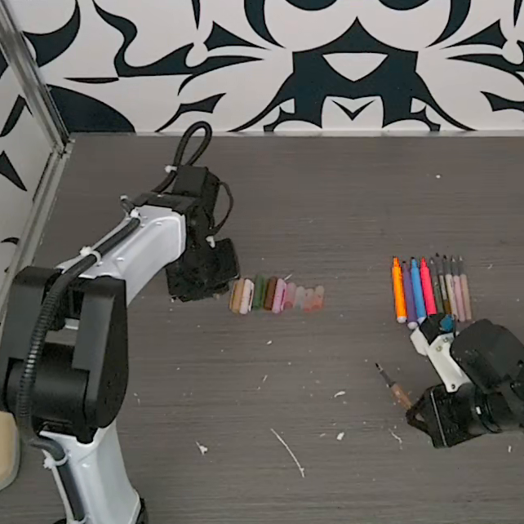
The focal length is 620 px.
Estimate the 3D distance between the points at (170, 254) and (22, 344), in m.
0.203
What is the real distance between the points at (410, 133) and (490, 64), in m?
0.209
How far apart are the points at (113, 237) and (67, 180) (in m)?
0.678
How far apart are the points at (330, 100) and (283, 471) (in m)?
0.683
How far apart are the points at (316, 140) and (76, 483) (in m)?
0.815
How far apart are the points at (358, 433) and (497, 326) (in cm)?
33.6
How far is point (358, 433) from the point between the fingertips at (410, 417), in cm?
10.4
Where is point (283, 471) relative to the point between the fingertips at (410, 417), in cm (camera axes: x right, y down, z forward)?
-16.7, 8.6, 3.8
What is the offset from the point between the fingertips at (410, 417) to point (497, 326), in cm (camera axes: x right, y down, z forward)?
6.4, -15.3, -17.1
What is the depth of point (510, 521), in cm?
79.6
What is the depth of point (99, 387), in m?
0.512
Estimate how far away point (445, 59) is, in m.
1.146
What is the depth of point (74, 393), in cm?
49.6
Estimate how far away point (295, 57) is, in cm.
114.5
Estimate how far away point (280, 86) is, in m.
1.193
